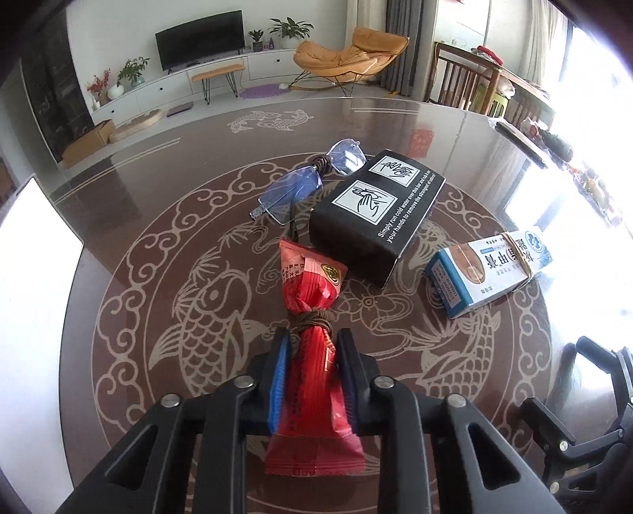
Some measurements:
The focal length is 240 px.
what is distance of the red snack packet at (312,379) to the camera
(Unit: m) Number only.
0.09
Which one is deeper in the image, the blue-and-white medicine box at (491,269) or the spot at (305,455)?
blue-and-white medicine box at (491,269)
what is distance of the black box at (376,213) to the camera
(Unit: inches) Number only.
5
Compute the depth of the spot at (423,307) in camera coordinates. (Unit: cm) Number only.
14
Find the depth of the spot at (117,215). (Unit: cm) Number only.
19
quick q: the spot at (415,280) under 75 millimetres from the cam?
No
